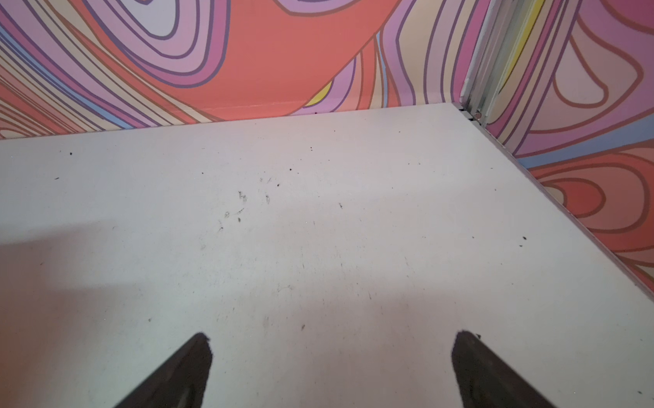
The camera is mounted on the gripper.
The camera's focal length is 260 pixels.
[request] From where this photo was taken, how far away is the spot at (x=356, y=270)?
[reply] 20.9 cm
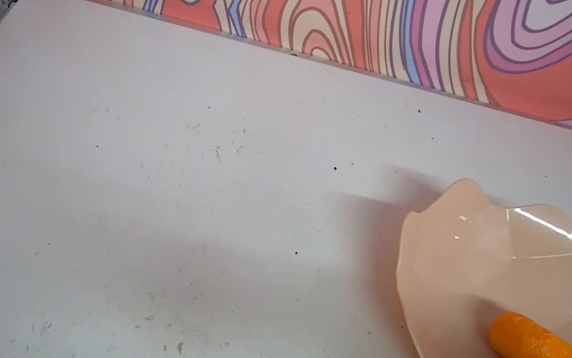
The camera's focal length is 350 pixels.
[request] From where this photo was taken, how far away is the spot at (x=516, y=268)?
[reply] 41.5 cm
